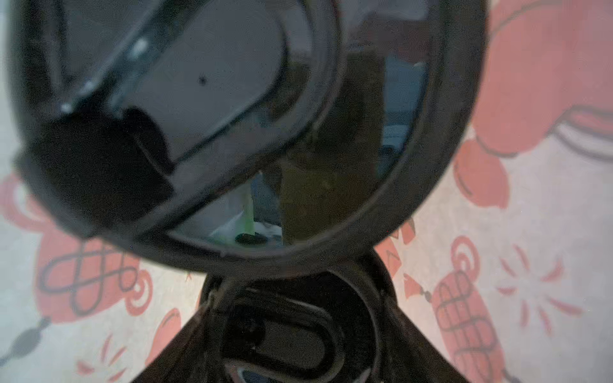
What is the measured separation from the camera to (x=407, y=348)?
6.4 cm

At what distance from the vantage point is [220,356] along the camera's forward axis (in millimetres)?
77

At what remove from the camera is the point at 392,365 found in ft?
0.253

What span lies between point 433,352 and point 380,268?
2.9cm

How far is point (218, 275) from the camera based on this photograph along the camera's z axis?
0.080 m

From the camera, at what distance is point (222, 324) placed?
0.076 metres

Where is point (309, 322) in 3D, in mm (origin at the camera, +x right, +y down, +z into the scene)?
(4, 48, 78)

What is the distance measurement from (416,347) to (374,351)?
24 millimetres

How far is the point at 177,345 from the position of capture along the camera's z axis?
0.066 metres

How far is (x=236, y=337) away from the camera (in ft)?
0.256

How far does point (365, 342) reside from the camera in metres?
0.080

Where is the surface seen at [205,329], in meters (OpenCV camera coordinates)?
(-0.032, 0.049, 0.075)

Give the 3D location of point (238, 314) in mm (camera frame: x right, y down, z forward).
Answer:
(-21, 45, 77)

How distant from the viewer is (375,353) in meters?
0.081
